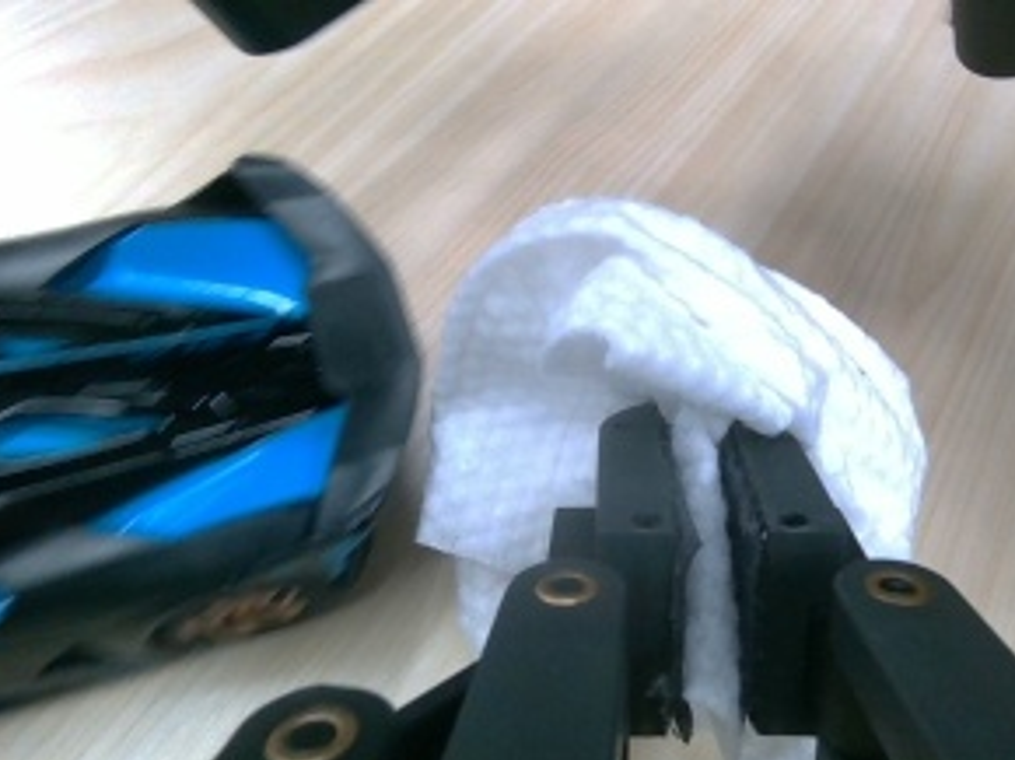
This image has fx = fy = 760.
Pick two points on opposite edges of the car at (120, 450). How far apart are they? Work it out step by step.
Physical size ≈ 6.5 cm
Edge pixels: (56, 231), (179, 651)
Size in pixels = √((179 - 56)² + (651 - 231)²) = 438 px
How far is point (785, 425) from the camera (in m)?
0.09
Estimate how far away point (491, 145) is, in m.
0.18
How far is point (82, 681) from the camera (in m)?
0.11
